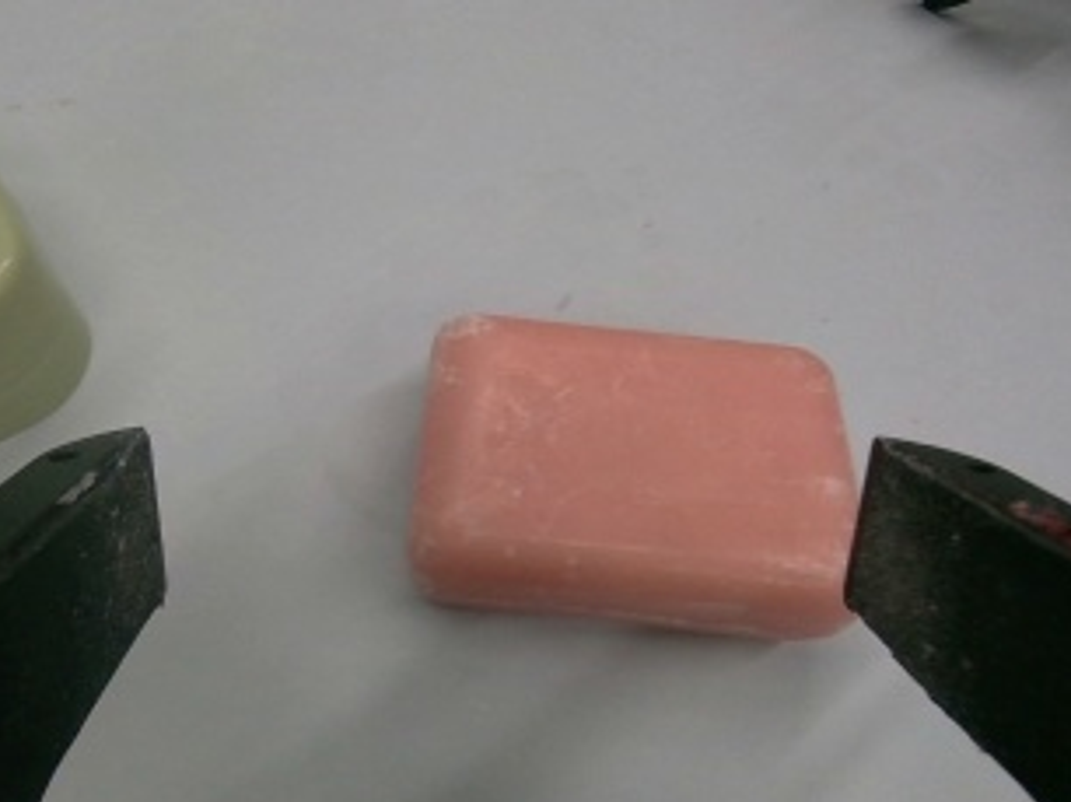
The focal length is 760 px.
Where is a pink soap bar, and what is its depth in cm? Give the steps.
Pixel: (635, 474)
Opposite edges: (625, 619), (655, 333)
Size in the image = sqrt((655 - 625)**2 + (619 - 333)**2) = 288 px
Actual size ~ 5.2 cm
Depth = focal length * actual size / size in the image = 760 * 5.2 / 288 = 13.7 cm
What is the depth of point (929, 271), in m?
0.193
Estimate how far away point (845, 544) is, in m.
0.122
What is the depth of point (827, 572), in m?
0.120
